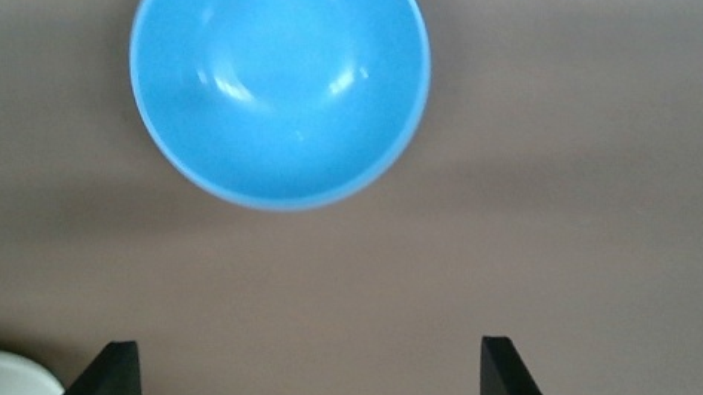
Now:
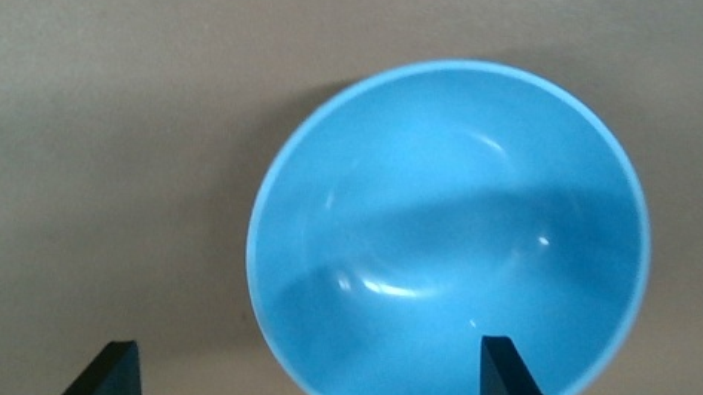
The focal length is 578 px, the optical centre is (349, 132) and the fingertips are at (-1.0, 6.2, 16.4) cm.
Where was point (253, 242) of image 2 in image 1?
[137, 39]
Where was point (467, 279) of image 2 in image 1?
[297, 101]
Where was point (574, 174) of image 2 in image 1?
[383, 29]
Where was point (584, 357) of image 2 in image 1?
[367, 163]
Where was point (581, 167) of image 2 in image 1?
[390, 23]
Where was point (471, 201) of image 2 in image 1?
[309, 39]
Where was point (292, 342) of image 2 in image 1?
[162, 119]
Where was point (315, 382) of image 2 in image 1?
[177, 152]
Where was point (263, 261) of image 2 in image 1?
[145, 56]
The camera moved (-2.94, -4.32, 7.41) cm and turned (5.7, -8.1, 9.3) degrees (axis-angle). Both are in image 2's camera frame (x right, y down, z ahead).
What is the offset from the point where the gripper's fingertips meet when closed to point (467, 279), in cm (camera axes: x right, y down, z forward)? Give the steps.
Match in image 1: (297, 101)
Lens distortion: small
With the camera's turn undone = (297, 101) rotated by (-5.7, 8.1, -9.3) degrees = (379, 161)
Disparity in y = 161 - 279 = -118 px
Pixels from centre = 161 - 132 = 29 px
Depth = (focal length · move down - pixels from centre · move ahead) / disparity = (578 · (-4.32) - 29 · 7.41) / (-118) = (-2496.96 - 214.89) / (-118) = -2711.85 / (-118) = 23.0 cm
Right of the camera = (x - centre x) · depth / focal length = (467 - 349) · 23.0 / 578 = 4.7 cm
Down from the camera = (y - centre y) · depth / focal length = (279 - 132) · 23.0 / 578 = 5.8 cm
Offset = (right, down, depth) - fingertips = (4.7, 5.8, 23.0) - (-1.0, 6.2, 16.4) = (5.7, -0.4, 6.6) cm
If I closed now, would that point be between the fingertips? no
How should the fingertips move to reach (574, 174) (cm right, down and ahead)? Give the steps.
Match in image 1: (383, 29)
Lens distortion: small
With the camera's turn undone = (383, 29) rotated by (-5.7, 8.1, -9.3) degrees = (452, 75)
Disparity in x = 452 - 574 = -122 px
Pixels from centre = 452 - 349 = 103 px
Depth = (focal length · move right - pixels from centre · move ahead) / disparity = (578 · (-2.94) - 103 · 7.41) / (-122) = (-1699.32 - 763.23) / (-122) = -2462.55 / (-122) = 20.2 cm
Right of the camera = (x - centre x) · depth / focal length = (574 - 349) · 20.2 / 578 = 7.9 cm
Down from the camera = (y - centre y) · depth / focal length = (174 - 132) · 20.2 / 578 = 1.5 cm
Offset = (right, down, depth) - fingertips = (7.9, 1.5, 20.2) - (-1.0, 6.2, 16.4) = (8.9, -4.7, 3.8) cm
If I closed now, would that point be between the fingertips? no
